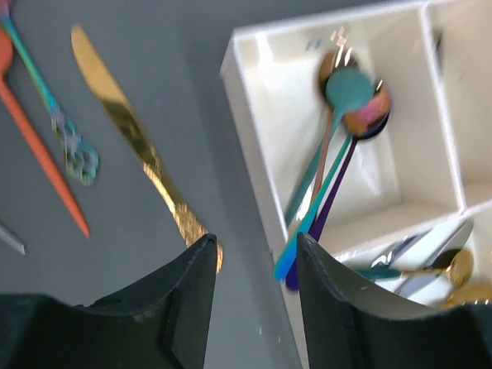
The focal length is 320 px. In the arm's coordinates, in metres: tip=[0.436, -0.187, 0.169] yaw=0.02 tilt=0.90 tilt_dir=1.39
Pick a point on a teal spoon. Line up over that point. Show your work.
Teal spoon: pixel (349, 88)
Where the gripper would land: (219, 222)
Error right in the picture ≈ 0.111 m
Error up in the picture ≈ 0.116 m
Picture right, in the arm's axes = (cos(yaw), sin(yaw)) = (cos(0.02), sin(0.02)) = (1.000, 0.020)
Picture up, in the arm's axes = (-sin(yaw), cos(yaw)) = (-0.020, 1.000)
Move = error right × picture right + error up × picture up = 0.111 × (1.000, 0.020) + 0.116 × (-0.020, 1.000) = (0.109, 0.118) m
Goal = tip + move = (0.436, -0.187) + (0.109, 0.118) = (0.545, -0.069) m
Length of the move = √(0.109² + 0.118²) = 0.161 m
Lined up before the move (within 0.02 m)? 0.161 ≥ 0.02, so no
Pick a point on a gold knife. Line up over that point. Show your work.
Gold knife: pixel (101, 82)
Where the gripper would land: (219, 222)
Error right in the picture ≈ -0.096 m
Error up in the picture ≈ 0.116 m
Picture right, in the arm's axes = (cos(yaw), sin(yaw)) = (cos(0.02), sin(0.02)) = (1.000, 0.020)
Picture up, in the arm's axes = (-sin(yaw), cos(yaw)) = (-0.020, 1.000)
Move = error right × picture right + error up × picture up = -0.096 × (1.000, 0.020) + 0.116 × (-0.020, 1.000) = (-0.098, 0.114) m
Goal = tip + move = (0.436, -0.187) + (-0.098, 0.114) = (0.338, -0.073) m
Length of the move = √((-0.098)² + 0.114²) = 0.150 m
Lined up before the move (within 0.02 m)? 0.150 ≥ 0.02, so no
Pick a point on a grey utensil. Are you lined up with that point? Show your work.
Grey utensil: pixel (457, 240)
Where the gripper would land: (219, 222)
Error right in the picture ≈ 0.248 m
Error up in the picture ≈ -0.024 m
Picture right, in the arm's axes = (cos(yaw), sin(yaw)) = (cos(0.02), sin(0.02)) = (1.000, 0.020)
Picture up, in the arm's axes = (-sin(yaw), cos(yaw)) = (-0.020, 1.000)
Move = error right × picture right + error up × picture up = 0.248 × (1.000, 0.020) + (-0.024) × (-0.020, 1.000) = (0.248, -0.019) m
Goal = tip + move = (0.436, -0.187) + (0.248, -0.019) = (0.684, -0.206) m
Length of the move = √(0.248² + (-0.019)²) = 0.249 m
Lined up (within 0.02 m)? 0.249 ≥ 0.02, so no
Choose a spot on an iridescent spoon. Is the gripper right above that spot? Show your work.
Iridescent spoon: pixel (80, 155)
Where the gripper would land: (219, 222)
Error right in the picture ≈ -0.112 m
Error up in the picture ≈ 0.056 m
Picture right, in the arm's axes = (cos(yaw), sin(yaw)) = (cos(0.02), sin(0.02)) = (1.000, 0.020)
Picture up, in the arm's axes = (-sin(yaw), cos(yaw)) = (-0.020, 1.000)
Move = error right × picture right + error up × picture up = -0.112 × (1.000, 0.020) + 0.056 × (-0.020, 1.000) = (-0.113, 0.054) m
Goal = tip + move = (0.436, -0.187) + (-0.113, 0.054) = (0.323, -0.133) m
Length of the move = √((-0.113)² + 0.054²) = 0.125 m
Lined up (within 0.02 m)? 0.125 ≥ 0.02, so no
